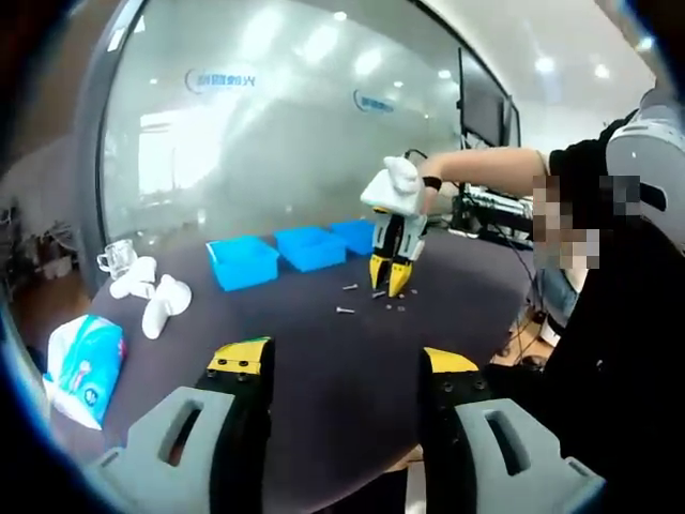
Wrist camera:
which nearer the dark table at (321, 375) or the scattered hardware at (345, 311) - The dark table
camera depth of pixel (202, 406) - 52 millimetres
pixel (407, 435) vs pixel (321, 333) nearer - Pixel (407, 435)
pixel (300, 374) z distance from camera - 203 millimetres
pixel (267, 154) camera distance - 655 millimetres
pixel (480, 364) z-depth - 204 millimetres
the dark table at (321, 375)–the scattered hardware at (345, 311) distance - 122 millimetres
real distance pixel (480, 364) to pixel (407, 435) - 125 millimetres
